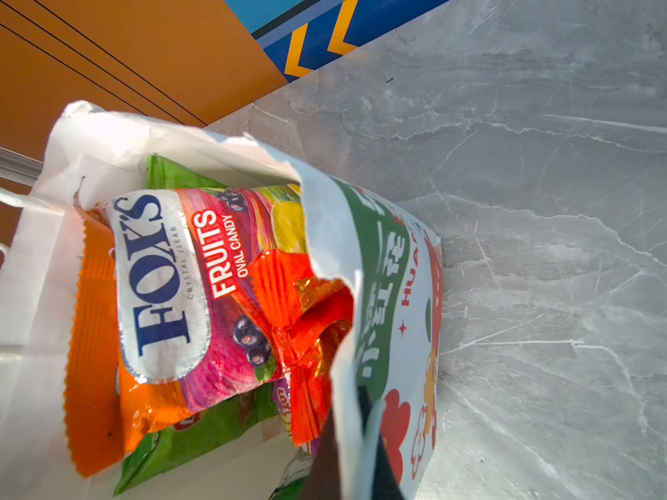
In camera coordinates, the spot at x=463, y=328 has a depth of 27 cm.
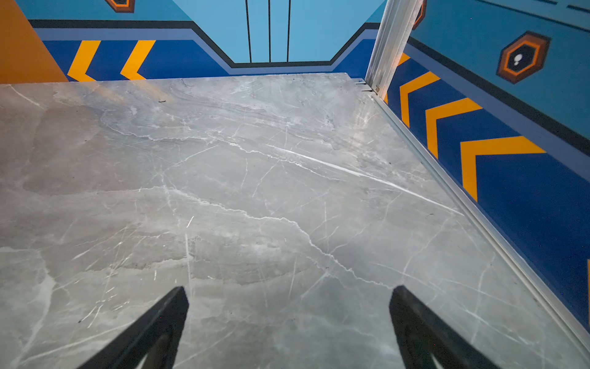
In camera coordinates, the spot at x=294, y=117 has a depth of 32 cm.
